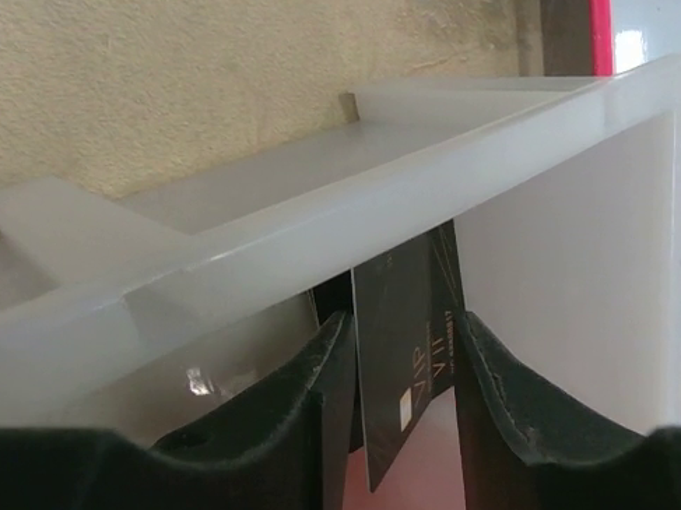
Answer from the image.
Query: Is the camera more than 0.25 metres away from the spot at pixel <634, 60>? Answer in JSON.
Result: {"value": false}
Query: I need the actual distance from the spot at pixel <424, 218> to the spot at pixel <634, 60>, not the on-screen one. Answer in meters. Answer in JSON.
Result: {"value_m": 0.133}
Query: Which would the camera see as farther away: the spot at pixel <281, 507> or the spot at pixel <271, 171>? Answer in JSON.
Result: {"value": "spot at pixel <271, 171>"}
Query: i need the depth for the spot at pixel <284, 171>
Answer in meters. Answer in JSON.
Result: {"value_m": 0.135}
Query: Tell me the distance from the viewpoint to the spot at pixel <376, 506>. Answer in meters. Answer in JSON.
Result: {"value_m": 0.206}
Query: From the camera, how far is the spot at pixel <603, 484> (meters)? Answer in JSON.
Result: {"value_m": 0.042}
Query: what is distance of the spot at pixel <424, 218> to the camera
Answer in meters. Answer in JSON.
Result: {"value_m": 0.087}
